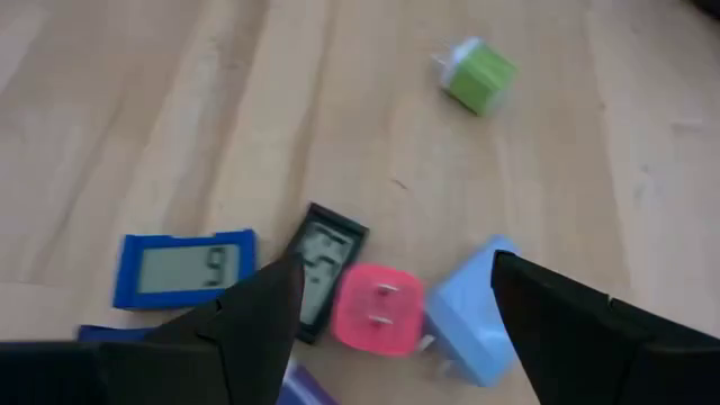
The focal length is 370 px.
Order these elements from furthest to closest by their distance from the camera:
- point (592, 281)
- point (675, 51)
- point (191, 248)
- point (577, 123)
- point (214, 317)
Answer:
point (675, 51) → point (577, 123) → point (592, 281) → point (191, 248) → point (214, 317)

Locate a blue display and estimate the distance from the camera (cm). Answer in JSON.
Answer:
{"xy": [186, 270], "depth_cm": 16.7}

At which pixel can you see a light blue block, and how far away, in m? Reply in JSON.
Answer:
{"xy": [478, 321], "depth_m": 0.157}

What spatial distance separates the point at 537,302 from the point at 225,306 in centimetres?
6.8

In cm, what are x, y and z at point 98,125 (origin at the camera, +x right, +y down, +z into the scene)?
(-15.1, -4.6, 20.6)

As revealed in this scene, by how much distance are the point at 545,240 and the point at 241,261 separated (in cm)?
16.0

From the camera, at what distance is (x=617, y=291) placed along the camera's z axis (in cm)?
19.1

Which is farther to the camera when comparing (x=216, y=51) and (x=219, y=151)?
(x=216, y=51)

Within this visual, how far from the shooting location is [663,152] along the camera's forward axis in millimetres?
227

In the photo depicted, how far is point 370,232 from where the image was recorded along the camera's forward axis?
7.62 inches

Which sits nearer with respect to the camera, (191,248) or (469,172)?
(191,248)

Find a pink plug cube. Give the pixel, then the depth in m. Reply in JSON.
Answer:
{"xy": [380, 309], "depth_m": 0.143}

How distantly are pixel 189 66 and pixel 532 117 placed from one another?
21.9 centimetres

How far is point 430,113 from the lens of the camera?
226mm

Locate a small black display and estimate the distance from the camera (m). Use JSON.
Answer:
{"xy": [326, 262], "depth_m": 0.173}

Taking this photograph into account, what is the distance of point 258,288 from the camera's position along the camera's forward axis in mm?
78

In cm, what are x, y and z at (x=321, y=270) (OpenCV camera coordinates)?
(-1.9, 3.1, 17.2)

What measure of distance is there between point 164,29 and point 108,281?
0.540 ft

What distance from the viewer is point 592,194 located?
0.21 metres

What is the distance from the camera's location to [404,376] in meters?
0.17

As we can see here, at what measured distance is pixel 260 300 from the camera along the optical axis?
7.3 centimetres
